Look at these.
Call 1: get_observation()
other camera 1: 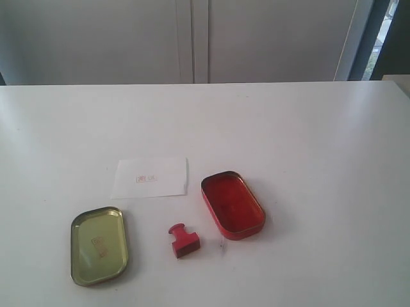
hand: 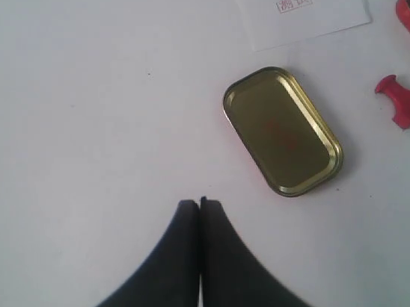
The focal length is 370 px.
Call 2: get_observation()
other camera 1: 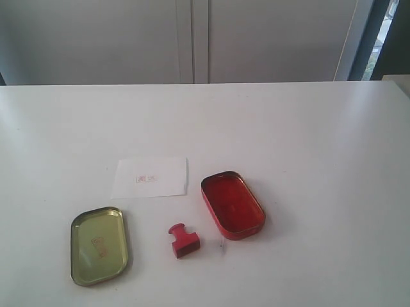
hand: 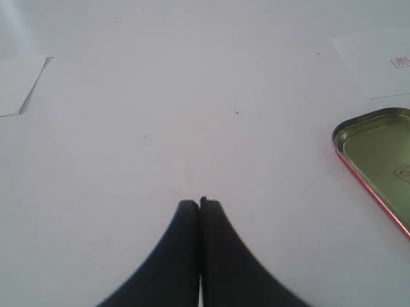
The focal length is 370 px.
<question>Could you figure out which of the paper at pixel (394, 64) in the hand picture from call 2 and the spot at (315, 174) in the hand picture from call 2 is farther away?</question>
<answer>paper at pixel (394, 64) in the hand picture from call 2</answer>
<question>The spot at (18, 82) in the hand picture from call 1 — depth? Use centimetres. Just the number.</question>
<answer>39.8</answer>
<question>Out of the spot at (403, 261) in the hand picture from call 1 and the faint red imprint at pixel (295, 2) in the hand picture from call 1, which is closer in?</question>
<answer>spot at (403, 261) in the hand picture from call 1</answer>
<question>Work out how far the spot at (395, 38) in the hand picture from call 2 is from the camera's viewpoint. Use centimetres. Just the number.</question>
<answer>39.7</answer>
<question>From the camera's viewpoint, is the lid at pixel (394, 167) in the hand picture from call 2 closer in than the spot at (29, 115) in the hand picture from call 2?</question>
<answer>yes</answer>
